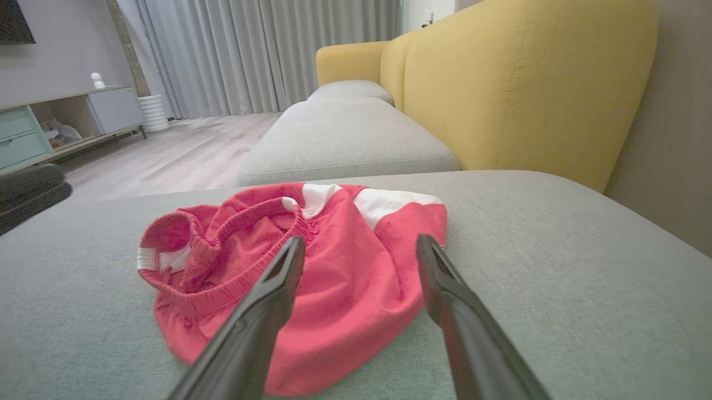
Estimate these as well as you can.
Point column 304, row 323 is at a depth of 0.170 m.
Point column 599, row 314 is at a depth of 0.202 m.
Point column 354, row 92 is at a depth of 1.852 m.
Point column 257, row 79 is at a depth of 3.341 m.
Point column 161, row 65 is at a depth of 3.203 m.
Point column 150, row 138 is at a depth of 2.638 m.
